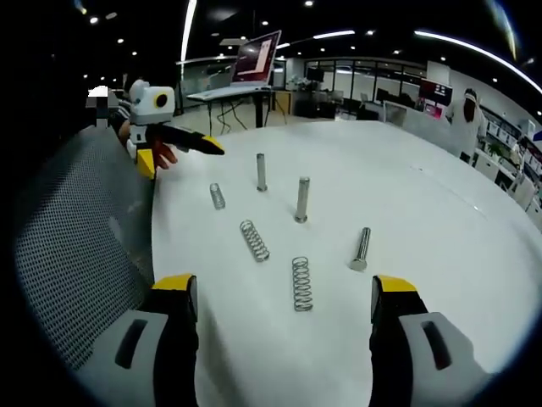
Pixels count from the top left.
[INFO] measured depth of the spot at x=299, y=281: 15.8 cm.
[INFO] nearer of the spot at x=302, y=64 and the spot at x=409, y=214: The spot at x=409, y=214.
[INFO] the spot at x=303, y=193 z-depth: 20.4 cm.
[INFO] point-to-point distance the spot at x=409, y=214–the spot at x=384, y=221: 6.3 cm.
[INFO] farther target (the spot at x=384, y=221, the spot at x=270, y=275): The spot at x=384, y=221.
